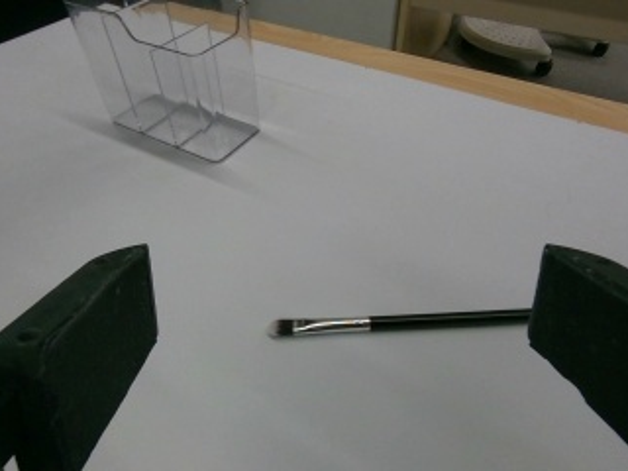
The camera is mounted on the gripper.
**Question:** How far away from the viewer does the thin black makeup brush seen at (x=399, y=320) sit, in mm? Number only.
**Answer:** 228

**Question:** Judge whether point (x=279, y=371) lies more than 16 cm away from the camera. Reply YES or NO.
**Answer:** YES.

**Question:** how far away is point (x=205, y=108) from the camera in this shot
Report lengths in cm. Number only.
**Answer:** 29.6

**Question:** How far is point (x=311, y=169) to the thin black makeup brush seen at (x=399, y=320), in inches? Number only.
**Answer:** 5.6

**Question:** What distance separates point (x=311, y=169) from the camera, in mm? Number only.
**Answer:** 324

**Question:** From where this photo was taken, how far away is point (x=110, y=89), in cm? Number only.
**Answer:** 34.1

